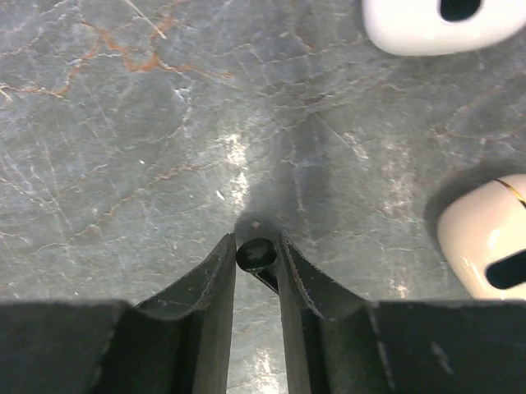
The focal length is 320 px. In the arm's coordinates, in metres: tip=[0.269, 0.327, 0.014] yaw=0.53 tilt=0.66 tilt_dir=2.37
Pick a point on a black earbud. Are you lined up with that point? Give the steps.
Black earbud: at (256, 256)
Spot straight below the gripper: (257, 242)
Offset right in the picture ≈ 0.000 m
Offset up in the picture ≈ -0.006 m
Picture right, in the arm's axes = (cos(yaw), sin(yaw)) = (cos(0.53), sin(0.53)) = (0.863, 0.506)
Picture up, in the arm's axes = (-sin(yaw), cos(yaw)) = (-0.506, 0.863)
Move = offset right × picture right + offset up × picture up = 0.000 × (0.863, 0.506) + (-0.006) × (-0.506, 0.863) = (0.003, -0.005) m
Target = tip + move = (0.269, 0.327) + (0.003, -0.005) = (0.272, 0.322) m
Length of the move = √(0.003² + (-0.005)²) = 0.006 m
Lined up (within 0.02 m)? 0.006 < 0.02, so yes
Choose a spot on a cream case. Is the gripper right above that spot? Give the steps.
Cream case: at (477, 230)
Spot straight below the gripper: (257, 242)
Offset right in the picture ≈ 0.084 m
Offset up in the picture ≈ 0.017 m
Picture right, in the arm's axes = (cos(yaw), sin(yaw)) = (cos(0.53), sin(0.53)) = (0.863, 0.506)
Picture up, in the arm's axes = (-sin(yaw), cos(yaw)) = (-0.506, 0.863)
Move = offset right × picture right + offset up × picture up = 0.084 × (0.863, 0.506) + 0.017 × (-0.506, 0.863) = (0.064, 0.057) m
Target = tip + move = (0.269, 0.327) + (0.064, 0.057) = (0.333, 0.384) m
Length of the move = √(0.064² + 0.057²) = 0.086 m
Lined up (within 0.02 m)? 0.086 ≥ 0.02, so no
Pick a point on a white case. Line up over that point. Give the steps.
White case: at (411, 25)
Spot straight below the gripper: (257, 242)
Offset right in the picture ≈ 0.055 m
Offset up in the picture ≈ 0.085 m
Picture right, in the arm's axes = (cos(yaw), sin(yaw)) = (cos(0.53), sin(0.53)) = (0.863, 0.506)
Picture up, in the arm's axes = (-sin(yaw), cos(yaw)) = (-0.506, 0.863)
Move = offset right × picture right + offset up × picture up = 0.055 × (0.863, 0.506) + 0.085 × (-0.506, 0.863) = (0.004, 0.101) m
Target = tip + move = (0.269, 0.327) + (0.004, 0.101) = (0.273, 0.428) m
Length of the move = √(0.004² + 0.101²) = 0.101 m
Already lined up (within 0.02 m)? 0.101 ≥ 0.02, so no
